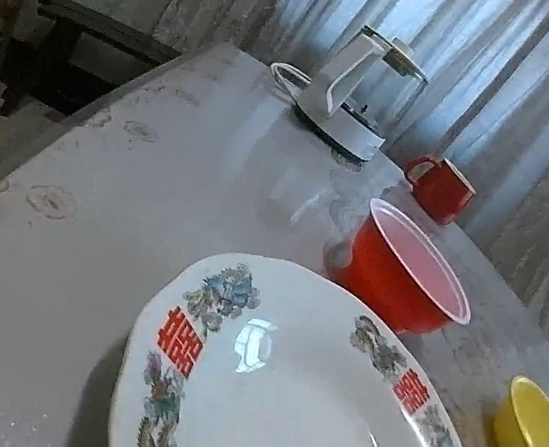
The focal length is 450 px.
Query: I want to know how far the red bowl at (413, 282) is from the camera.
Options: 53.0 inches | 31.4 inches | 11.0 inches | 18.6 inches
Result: 11.0 inches
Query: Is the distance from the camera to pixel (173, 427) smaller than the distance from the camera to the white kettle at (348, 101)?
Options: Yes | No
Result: Yes
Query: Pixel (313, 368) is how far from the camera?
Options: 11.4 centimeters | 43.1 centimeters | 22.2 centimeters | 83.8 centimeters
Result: 22.2 centimeters
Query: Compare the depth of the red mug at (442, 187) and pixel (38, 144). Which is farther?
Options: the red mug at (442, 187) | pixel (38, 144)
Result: the red mug at (442, 187)
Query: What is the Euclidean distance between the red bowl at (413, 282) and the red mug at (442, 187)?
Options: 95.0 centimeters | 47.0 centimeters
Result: 47.0 centimeters
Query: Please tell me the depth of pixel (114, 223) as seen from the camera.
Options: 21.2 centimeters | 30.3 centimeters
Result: 21.2 centimeters
